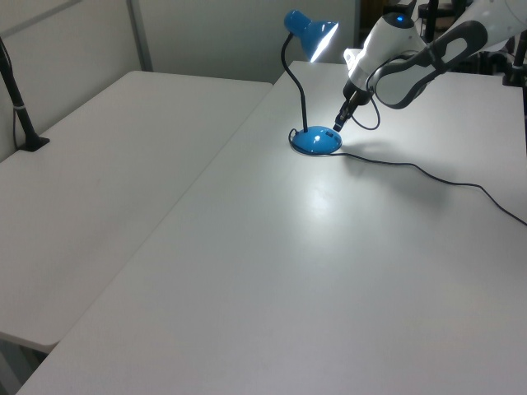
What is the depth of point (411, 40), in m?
1.096
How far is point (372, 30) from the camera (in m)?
1.125
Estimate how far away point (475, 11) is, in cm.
93.8
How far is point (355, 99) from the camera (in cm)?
124.9
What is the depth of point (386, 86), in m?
1.064
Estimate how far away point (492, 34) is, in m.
0.937
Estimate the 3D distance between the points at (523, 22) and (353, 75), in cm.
38.7
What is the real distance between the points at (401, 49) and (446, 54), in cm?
15.8
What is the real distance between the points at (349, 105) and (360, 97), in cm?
3.8
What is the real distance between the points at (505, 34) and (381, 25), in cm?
26.0
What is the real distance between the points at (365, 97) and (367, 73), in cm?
7.8
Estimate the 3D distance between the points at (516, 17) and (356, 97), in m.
0.411
